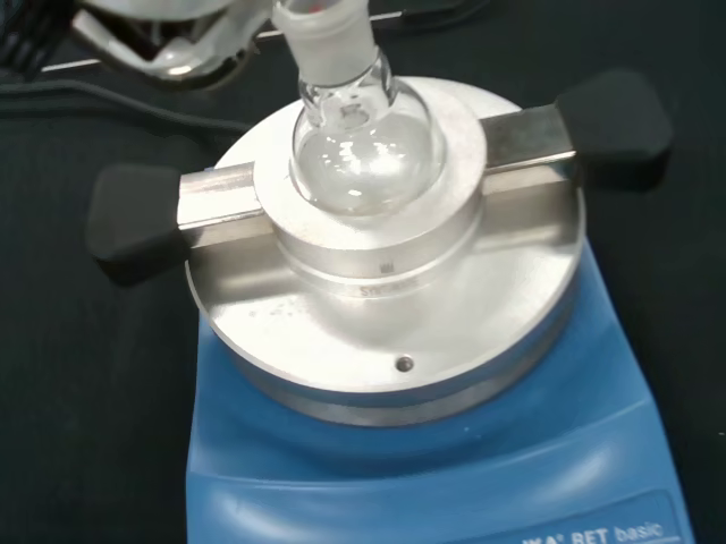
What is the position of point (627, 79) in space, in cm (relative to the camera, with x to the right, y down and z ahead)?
(9.8, -7.3, 26.2)

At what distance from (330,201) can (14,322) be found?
8.23 inches

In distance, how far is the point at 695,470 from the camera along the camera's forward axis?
0.906 ft

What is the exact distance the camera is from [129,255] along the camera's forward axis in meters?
0.252

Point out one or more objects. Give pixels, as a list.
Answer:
- small round-bottom glass flask (364, 149)

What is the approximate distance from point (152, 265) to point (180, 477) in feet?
0.321

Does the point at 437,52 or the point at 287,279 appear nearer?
the point at 287,279

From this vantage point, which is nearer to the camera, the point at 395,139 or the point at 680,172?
the point at 395,139

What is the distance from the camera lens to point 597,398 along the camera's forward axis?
255 mm

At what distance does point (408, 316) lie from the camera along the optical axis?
0.248 metres

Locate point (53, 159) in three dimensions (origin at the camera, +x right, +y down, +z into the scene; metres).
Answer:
(-0.185, -0.068, 0.415)

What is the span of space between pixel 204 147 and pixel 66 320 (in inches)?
4.94

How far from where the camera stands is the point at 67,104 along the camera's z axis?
0.440 metres

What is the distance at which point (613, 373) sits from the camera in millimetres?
258

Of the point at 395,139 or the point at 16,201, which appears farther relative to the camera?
the point at 16,201

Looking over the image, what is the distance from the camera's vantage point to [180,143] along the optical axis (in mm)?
411

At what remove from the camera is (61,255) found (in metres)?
0.373

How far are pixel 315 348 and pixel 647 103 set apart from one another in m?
0.149
